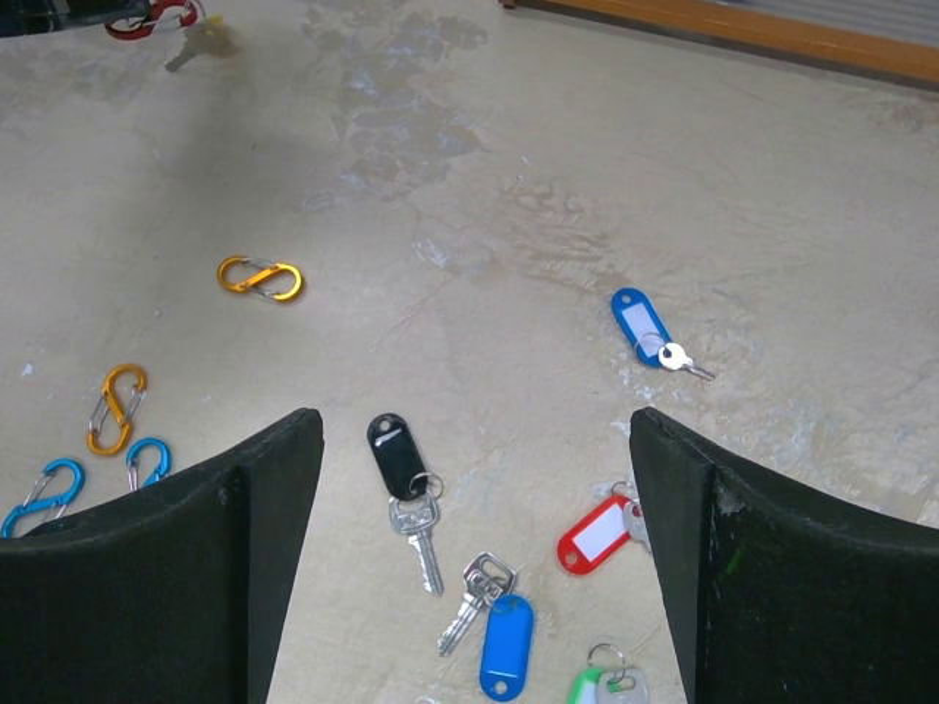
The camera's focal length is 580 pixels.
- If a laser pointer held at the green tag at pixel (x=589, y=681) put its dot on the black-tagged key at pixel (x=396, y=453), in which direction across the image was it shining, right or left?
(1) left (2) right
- 1
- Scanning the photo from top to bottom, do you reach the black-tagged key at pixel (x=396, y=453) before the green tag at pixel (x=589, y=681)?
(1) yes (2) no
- 1
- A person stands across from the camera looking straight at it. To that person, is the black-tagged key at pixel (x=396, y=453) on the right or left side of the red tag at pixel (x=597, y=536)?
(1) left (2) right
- 2
